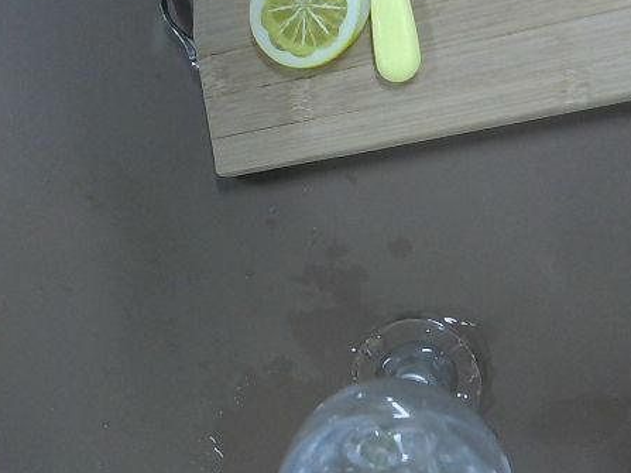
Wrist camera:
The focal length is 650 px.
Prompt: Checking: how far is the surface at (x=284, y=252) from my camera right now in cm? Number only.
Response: 36.4

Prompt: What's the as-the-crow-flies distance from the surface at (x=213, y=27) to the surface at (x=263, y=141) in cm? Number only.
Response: 6.8

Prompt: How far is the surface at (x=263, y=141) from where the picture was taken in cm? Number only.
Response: 34.7

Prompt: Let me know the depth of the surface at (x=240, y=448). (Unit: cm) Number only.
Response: 37.6

